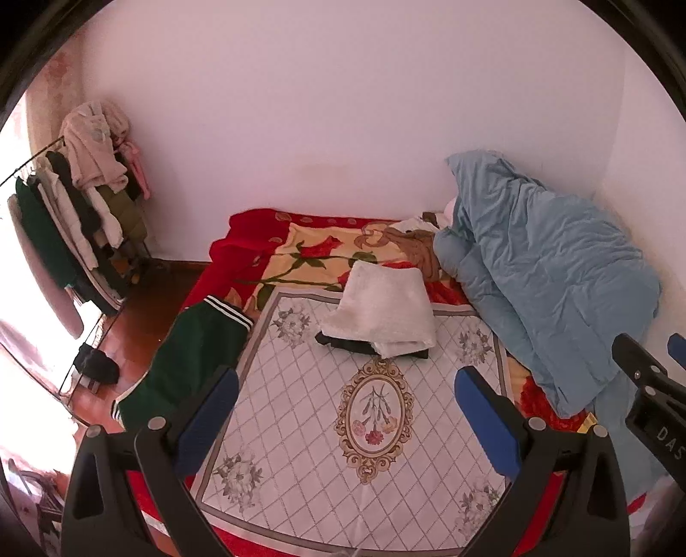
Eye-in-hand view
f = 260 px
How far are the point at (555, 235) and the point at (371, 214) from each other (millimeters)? ~808 millimeters
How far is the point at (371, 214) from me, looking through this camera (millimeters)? ~1189 millimeters
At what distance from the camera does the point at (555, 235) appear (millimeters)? ~606 millimeters
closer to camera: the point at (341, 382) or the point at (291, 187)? the point at (341, 382)
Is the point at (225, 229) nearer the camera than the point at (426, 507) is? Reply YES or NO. NO
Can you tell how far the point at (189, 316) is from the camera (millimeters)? ~722 millimeters
